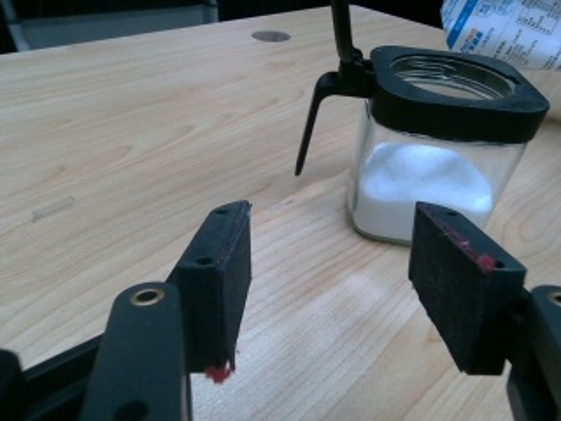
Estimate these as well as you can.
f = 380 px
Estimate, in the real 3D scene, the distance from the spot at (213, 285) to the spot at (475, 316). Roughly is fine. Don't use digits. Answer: five centimetres
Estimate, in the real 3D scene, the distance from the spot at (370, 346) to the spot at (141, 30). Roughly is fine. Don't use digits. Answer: one hundred sixty-six centimetres
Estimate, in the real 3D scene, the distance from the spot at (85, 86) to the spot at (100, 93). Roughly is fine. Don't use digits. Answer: two centimetres
